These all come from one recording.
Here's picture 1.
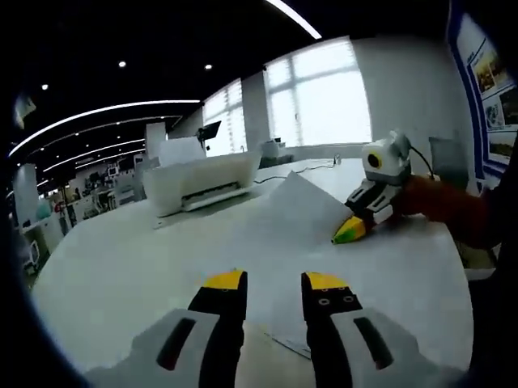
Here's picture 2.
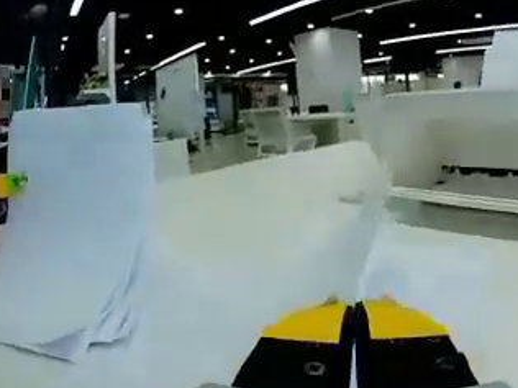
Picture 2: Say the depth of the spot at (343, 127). 371 cm.
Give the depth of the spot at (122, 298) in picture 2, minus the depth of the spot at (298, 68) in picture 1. -199 cm.
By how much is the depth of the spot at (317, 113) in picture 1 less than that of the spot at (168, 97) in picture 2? 65 cm.
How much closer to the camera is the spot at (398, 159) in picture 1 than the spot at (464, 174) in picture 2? 24 cm.
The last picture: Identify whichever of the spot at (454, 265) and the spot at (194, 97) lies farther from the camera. The spot at (194, 97).
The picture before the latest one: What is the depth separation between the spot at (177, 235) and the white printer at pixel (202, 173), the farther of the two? 19 cm.
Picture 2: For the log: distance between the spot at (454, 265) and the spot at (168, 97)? 306 cm.
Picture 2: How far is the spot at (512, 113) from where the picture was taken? 28 cm.
